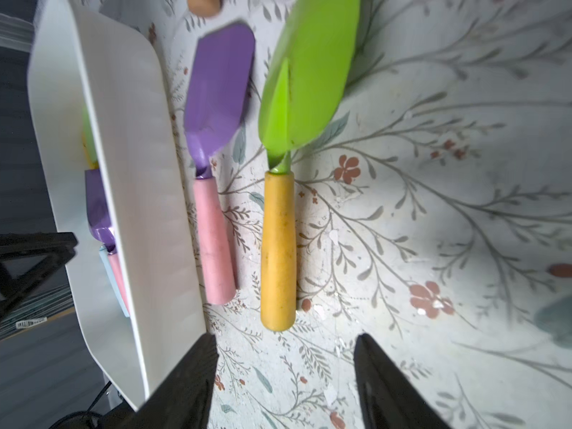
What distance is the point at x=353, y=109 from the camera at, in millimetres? 129 millimetres
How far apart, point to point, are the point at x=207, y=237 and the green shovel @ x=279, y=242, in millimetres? 74 millimetres
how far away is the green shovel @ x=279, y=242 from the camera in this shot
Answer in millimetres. 144 millimetres
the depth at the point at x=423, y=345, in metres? 0.128 metres
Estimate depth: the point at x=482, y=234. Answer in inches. 4.1 inches
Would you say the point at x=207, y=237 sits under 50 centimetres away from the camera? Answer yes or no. Yes
